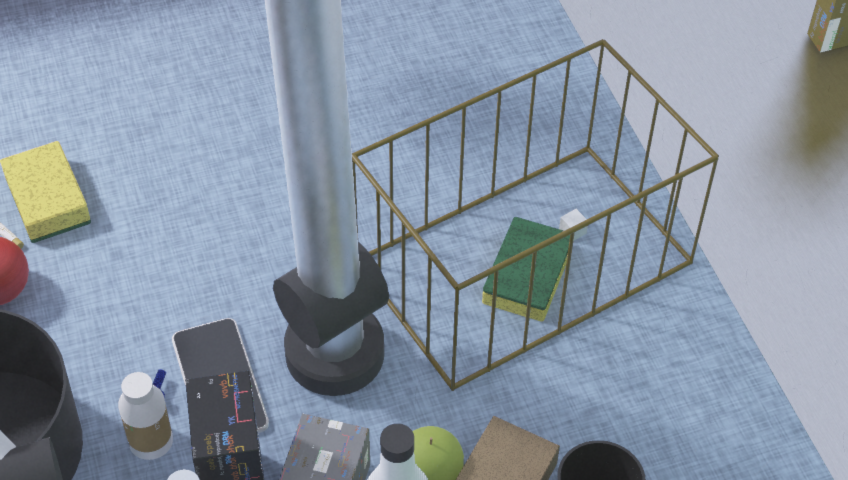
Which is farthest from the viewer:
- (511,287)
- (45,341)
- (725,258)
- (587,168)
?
(725,258)

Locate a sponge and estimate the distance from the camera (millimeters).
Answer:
(520, 271), 1688 millimeters

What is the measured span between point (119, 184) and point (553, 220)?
511 millimetres

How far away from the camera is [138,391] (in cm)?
149.5

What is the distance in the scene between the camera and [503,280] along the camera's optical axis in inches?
66.16

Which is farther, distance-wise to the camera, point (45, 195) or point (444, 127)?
point (444, 127)

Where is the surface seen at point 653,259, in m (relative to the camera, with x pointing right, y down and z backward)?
(0.261, 0.022, -1.737)

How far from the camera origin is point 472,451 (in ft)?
5.041

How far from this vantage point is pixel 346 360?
160.6 cm

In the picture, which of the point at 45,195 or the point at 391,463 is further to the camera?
the point at 45,195

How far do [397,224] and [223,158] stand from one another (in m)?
0.231

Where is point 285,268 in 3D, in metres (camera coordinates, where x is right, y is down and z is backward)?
(-0.156, 0.032, -1.723)

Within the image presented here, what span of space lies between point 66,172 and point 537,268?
55.4 centimetres

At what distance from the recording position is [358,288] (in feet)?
5.017

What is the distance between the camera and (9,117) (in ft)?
6.105

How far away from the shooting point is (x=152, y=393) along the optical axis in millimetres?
1506

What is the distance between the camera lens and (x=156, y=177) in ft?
5.919

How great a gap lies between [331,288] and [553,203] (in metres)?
0.383
